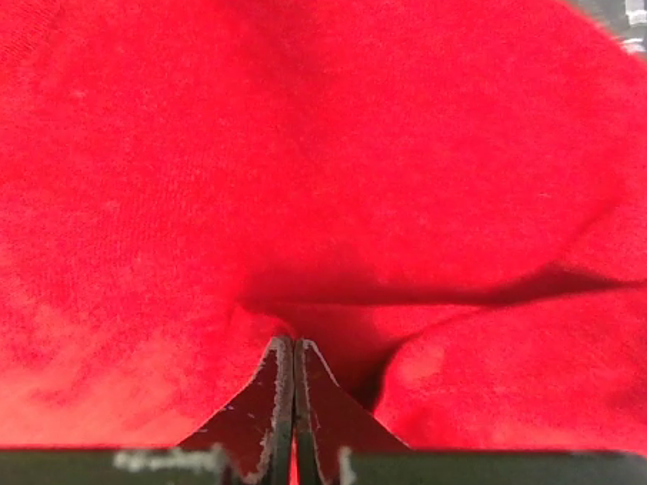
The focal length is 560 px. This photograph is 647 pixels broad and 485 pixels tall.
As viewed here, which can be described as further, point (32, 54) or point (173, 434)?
point (173, 434)

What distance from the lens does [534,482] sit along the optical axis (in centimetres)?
3.2

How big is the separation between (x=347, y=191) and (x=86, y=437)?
0.10 m

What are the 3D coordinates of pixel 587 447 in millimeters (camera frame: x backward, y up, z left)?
(-148, -55, -71)

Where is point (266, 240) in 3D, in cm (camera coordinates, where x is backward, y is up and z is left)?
(-15.1, 0.0, 1.5)

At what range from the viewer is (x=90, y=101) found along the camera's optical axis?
0.13 m

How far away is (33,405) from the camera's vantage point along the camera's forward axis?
0.15m

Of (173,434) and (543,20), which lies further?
(173,434)

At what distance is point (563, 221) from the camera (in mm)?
154

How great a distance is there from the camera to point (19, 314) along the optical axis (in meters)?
0.15

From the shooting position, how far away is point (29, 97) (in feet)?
0.43

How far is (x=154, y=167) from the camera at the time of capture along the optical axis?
0.14 meters

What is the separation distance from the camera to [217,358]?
0.518ft

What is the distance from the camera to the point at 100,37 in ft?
0.42

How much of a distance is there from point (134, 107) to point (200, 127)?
16 millimetres

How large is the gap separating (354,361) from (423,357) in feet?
0.06

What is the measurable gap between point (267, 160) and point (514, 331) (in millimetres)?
81

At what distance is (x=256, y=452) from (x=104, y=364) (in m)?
0.10

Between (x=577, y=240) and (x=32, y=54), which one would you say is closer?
(x=32, y=54)

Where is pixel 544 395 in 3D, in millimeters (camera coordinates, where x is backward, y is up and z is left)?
(-151, -42, -60)
